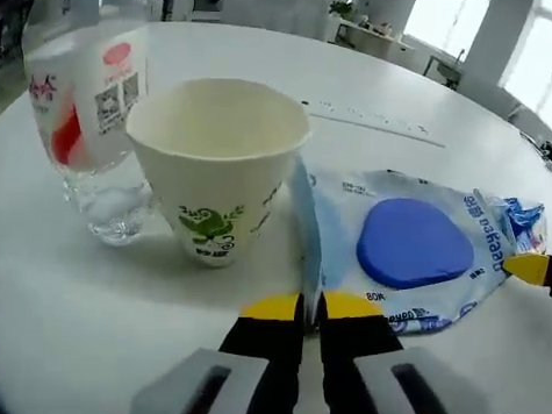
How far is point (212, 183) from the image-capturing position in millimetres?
78

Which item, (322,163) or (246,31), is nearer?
(322,163)

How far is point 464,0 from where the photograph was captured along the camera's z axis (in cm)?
160.7

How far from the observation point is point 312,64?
1.416ft

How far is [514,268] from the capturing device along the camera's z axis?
13.0cm

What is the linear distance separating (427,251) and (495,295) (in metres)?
0.095

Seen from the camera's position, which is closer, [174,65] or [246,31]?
[174,65]

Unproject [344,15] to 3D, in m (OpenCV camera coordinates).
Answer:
(0.853, -2.618, 2.516)

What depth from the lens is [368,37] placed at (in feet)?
9.100

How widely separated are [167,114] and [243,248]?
75 millimetres

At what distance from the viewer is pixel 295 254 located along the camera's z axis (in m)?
0.148

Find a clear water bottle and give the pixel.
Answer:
(88,83)

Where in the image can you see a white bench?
[48, 304]

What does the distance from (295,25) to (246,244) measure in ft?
3.329

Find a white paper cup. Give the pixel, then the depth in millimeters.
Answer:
(219, 178), 76 millimeters

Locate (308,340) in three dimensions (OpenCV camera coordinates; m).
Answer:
(0.014, 0.069, 0.113)

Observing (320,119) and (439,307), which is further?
(320,119)

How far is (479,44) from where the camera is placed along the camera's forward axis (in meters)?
1.574

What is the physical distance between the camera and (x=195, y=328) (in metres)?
0.109

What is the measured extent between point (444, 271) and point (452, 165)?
8.16 inches
